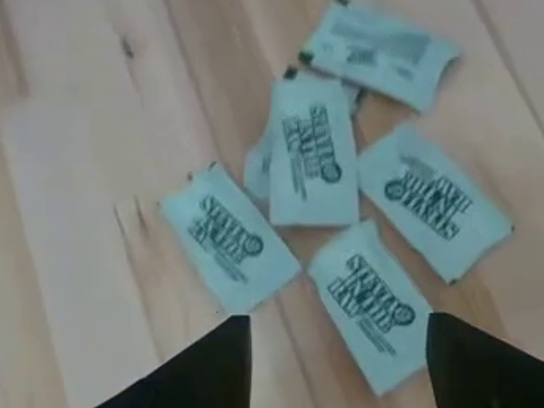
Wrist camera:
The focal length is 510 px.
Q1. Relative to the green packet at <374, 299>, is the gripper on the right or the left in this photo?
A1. left

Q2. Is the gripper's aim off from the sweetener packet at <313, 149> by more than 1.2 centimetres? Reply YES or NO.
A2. YES

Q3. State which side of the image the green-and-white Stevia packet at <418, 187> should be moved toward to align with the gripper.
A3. left

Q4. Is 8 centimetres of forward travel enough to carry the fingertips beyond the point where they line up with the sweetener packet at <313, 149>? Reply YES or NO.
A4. NO

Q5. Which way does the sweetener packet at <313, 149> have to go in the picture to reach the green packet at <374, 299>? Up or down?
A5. down

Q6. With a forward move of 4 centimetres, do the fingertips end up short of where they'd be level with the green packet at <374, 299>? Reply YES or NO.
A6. YES

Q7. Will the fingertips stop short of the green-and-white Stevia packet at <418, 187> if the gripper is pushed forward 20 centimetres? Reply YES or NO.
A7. NO

